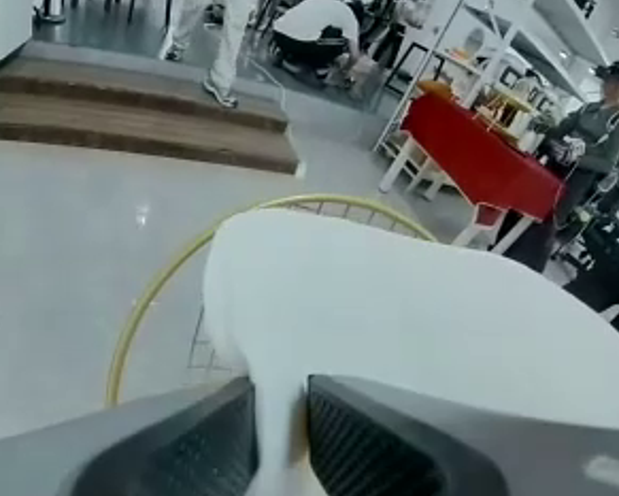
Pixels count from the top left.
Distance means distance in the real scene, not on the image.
range pixel (147, 30) to pixel (209, 184): 1.7 metres
distance from camera to pixel (454, 194): 2.9 metres
pixel (147, 30) depth estimate: 2.0 metres
pixel (209, 184) distance from lens: 1.5 metres
estimated 3D distance, pixel (534, 103) to pixel (511, 241): 1.4 metres
range offset pixel (534, 103) behind pixel (139, 239): 1.2 metres
pixel (92, 94) observed depth: 1.4 metres
